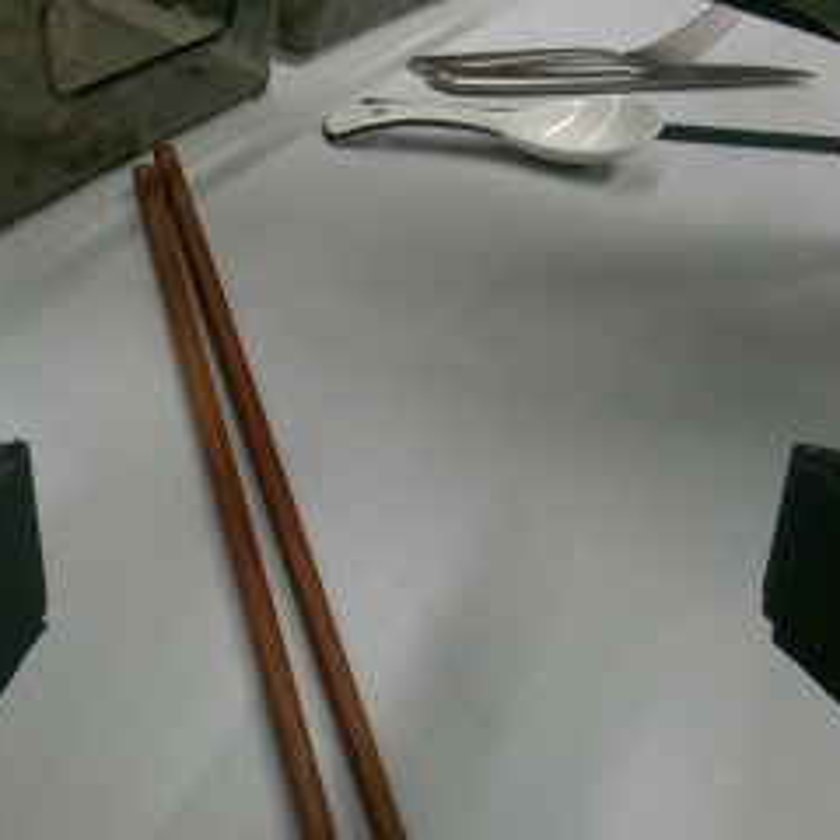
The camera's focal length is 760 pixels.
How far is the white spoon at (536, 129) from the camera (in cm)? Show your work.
Real size ≈ 13.4 cm
Endpoints: (323, 129), (659, 129)
Size in the image = 659 − 323 = 336 px
Depth = focal length × real size / size in the image = 760 × 13.4 / 336 = 30.3 cm
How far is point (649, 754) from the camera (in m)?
0.152
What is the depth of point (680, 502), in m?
0.199
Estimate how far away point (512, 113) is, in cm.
30.3
